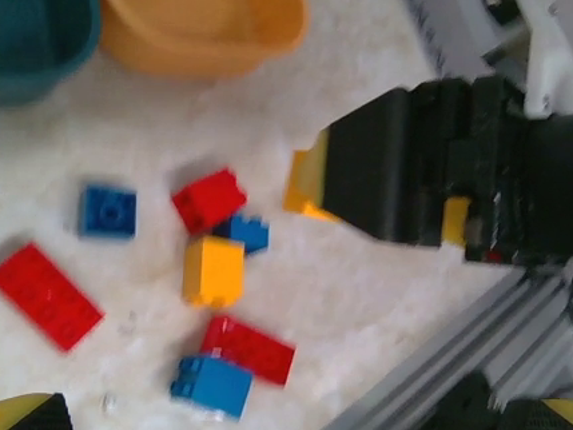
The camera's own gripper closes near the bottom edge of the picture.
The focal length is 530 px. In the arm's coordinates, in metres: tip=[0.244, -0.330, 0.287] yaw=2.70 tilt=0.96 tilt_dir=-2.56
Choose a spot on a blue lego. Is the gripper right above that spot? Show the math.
Blue lego: pixel (210, 381)
Where the gripper would land: (21, 406)
Error right in the picture ≈ 0.102 m
Error up in the picture ≈ 0.017 m
Picture right, in the arm's axes = (cos(yaw), sin(yaw)) = (cos(2.70), sin(2.70)) = (-0.904, 0.427)
Picture up, in the arm's axes = (-sin(yaw), cos(yaw)) = (-0.427, -0.904)
Move = error right · picture right + error up · picture up = 0.102 · (-0.904, 0.427) + 0.017 · (-0.427, -0.904) = (-0.099, 0.028) m
Target = tip + move = (0.244, -0.330) + (-0.099, 0.028) = (0.145, -0.302) m
Length of the move = √((-0.099)² + 0.028²) = 0.103 m
Lined up (within 0.02 m)? 0.103 ≥ 0.02, so no
